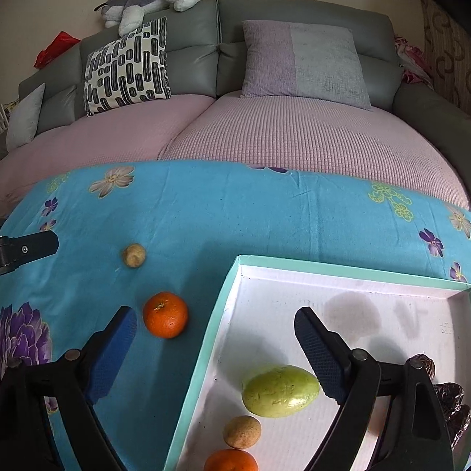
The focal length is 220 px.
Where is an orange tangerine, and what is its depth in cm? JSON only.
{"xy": [165, 314], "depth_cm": 16.4}
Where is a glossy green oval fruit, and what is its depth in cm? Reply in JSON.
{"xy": [280, 390], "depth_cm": 11.0}
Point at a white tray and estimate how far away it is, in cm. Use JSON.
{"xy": [233, 290], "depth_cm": 18.5}
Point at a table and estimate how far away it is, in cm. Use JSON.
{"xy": [251, 217], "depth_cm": 24.6}
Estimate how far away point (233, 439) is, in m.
0.105
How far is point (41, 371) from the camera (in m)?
0.055
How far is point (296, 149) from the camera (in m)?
0.338
